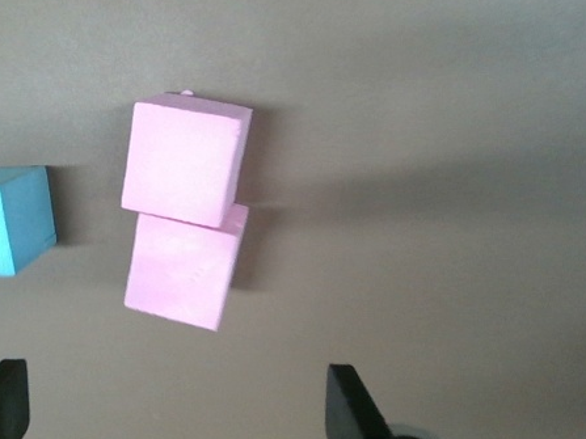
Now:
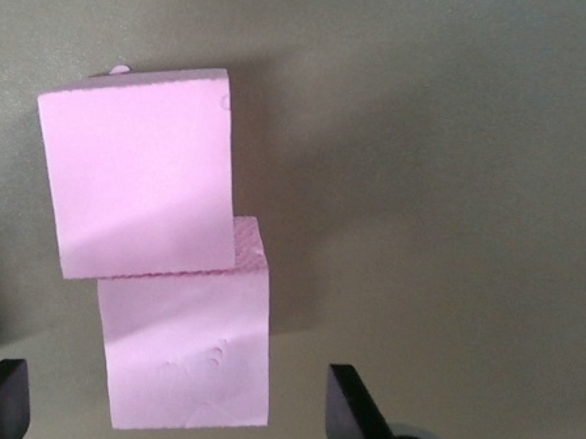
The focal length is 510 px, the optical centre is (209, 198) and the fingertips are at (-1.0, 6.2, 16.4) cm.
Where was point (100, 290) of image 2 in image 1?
[139, 220]
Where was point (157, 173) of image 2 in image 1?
[189, 162]
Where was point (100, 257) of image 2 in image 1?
[145, 201]
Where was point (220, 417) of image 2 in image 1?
[187, 316]
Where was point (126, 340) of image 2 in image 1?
[146, 253]
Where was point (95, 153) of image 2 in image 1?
[157, 142]
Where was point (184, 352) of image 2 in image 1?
[177, 269]
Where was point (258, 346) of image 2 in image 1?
[221, 279]
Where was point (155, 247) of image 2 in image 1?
[177, 203]
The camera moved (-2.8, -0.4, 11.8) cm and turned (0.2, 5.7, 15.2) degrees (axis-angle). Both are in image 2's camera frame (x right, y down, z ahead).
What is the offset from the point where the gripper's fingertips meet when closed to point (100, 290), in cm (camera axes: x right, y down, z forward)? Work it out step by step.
Match in image 1: (139, 220)
Lens distortion: small
Corrected for the turn = (139, 220) rotated by (-0.2, -5.7, -15.2) degrees = (96, 247)
Disparity in y = 247 - 290 = -43 px
Pixels from centre = 247 - 198 = 49 px
Depth = (focal length * move down - pixels from centre * move ahead) / disparity = (510 * (-0.4) - 49 * 11.8) / (-43) = (-204 - 578.2) / (-43) = -782.2 / (-43) = 18.2 cm
Right of the camera = (x - centre x) * depth / focal length = (100 - 209) * 18.2 / 510 = -3.9 cm
Down from the camera = (y - centre y) * depth / focal length = (290 - 198) * 18.2 / 510 = 3.3 cm
From the fingertips = (right, down, depth) - fingertips = (-3.9, 3.3, 18.2) - (-1.0, 6.2, 16.4) = (-2.9, -2.9, 1.8) cm
Between the fingers? no
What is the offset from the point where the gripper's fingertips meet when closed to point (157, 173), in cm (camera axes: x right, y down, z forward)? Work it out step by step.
Match in image 1: (189, 162)
Lens distortion: small, but the point shifts too little to triangulate reliably
Estimated depth: about 16.4 cm
Right of the camera = (x - centre x) * depth / focal length = (157 - 209) * 16.4 / 510 = -1.7 cm
Down from the camera = (y - centre y) * depth / focal length = (173 - 198) * 16.4 / 510 = -0.8 cm
From the fingertips = (right, down, depth) - fingertips = (-1.7, -0.8, 16.4) - (-1.0, 6.2, 16.4) = (-0.7, -7.0, 0.0) cm
Between the fingers? no
